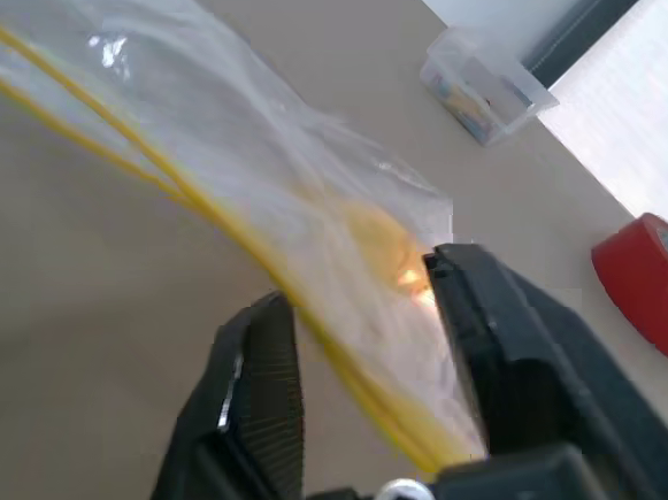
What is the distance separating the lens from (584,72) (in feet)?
2.478

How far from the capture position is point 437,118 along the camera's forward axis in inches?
14.48

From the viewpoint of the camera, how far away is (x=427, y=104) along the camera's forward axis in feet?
1.232

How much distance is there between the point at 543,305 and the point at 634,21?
853mm

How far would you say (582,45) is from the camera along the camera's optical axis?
75.1 centimetres

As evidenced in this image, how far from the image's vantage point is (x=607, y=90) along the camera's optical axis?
746mm

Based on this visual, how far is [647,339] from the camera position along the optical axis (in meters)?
0.338

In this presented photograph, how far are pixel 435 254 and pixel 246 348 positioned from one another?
0.131 feet

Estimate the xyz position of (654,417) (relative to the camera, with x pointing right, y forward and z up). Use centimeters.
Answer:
(4.5, 6.4, -2.4)

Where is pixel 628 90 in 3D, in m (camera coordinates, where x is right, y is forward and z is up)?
(0.468, 0.733, 0.255)

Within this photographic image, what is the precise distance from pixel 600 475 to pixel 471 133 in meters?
0.361

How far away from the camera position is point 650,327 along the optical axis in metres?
0.333

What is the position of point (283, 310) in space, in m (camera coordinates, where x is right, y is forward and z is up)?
(-0.011, 0.096, -0.013)

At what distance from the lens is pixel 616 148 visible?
74.7 cm

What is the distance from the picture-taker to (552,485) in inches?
2.14
